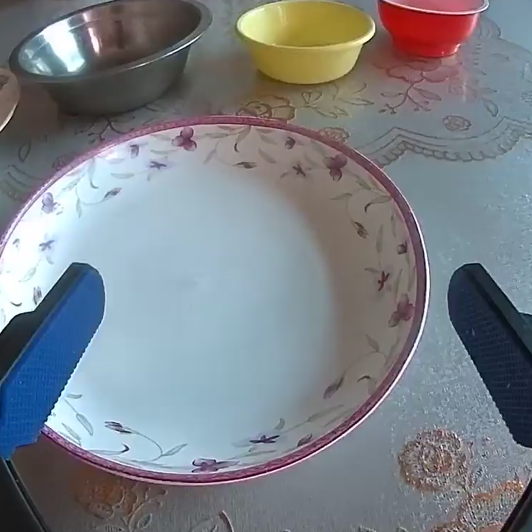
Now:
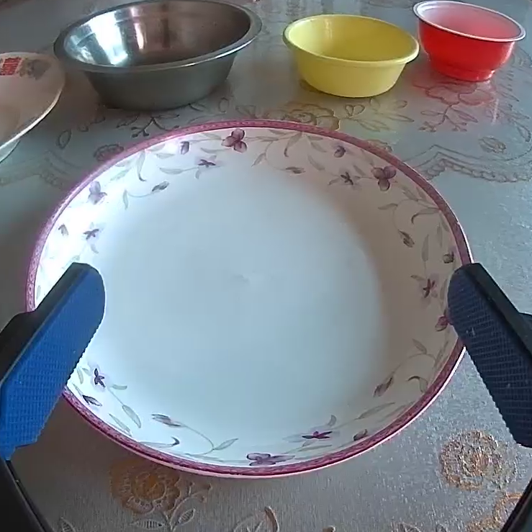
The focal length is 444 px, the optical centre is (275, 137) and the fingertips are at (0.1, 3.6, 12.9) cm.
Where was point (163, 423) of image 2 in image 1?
[115, 430]
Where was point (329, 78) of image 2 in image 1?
[284, 67]
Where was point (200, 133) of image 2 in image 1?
[150, 135]
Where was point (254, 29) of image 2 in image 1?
[204, 24]
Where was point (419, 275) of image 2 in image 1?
[374, 267]
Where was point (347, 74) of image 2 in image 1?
[302, 61]
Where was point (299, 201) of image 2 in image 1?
[250, 197]
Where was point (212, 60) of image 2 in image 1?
[162, 59]
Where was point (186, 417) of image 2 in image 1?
[136, 423]
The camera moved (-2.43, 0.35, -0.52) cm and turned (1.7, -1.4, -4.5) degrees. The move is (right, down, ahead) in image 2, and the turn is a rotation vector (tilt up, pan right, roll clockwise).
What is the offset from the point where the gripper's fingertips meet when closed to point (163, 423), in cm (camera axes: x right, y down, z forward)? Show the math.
In image 1: (115, 430)
Lens distortion: too large to triangulate
Depth by eye ≈ 13.5 cm
Right of the camera ≈ -4.1 cm
Down from the camera ≈ 10.6 cm
From the fingertips = (right, down, depth) − fingertips = (-4.1, 10.6, 13.5) − (0.1, 3.6, 12.9) = (-4.2, 7.0, 0.6) cm
Would closing now pinch that exact spot? no
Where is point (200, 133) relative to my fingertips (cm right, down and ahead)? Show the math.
In image 1: (150, 135)
Lens distortion: too large to triangulate
Depth by eye ≈ 26.7 cm
Right of the camera = (x − centre x) × depth / focal length = (200 − 275) × 26.7 / 444 = -4.5 cm
Down from the camera = (y − centre y) × depth / focal length = (133 − 137) × 26.7 / 444 = -0.2 cm
From the fingertips = (right, down, depth) − fingertips = (-4.5, -0.2, 26.7) − (0.1, 3.6, 12.9) = (-4.6, -3.8, 13.8) cm
Would closing now pinch that exact spot? no
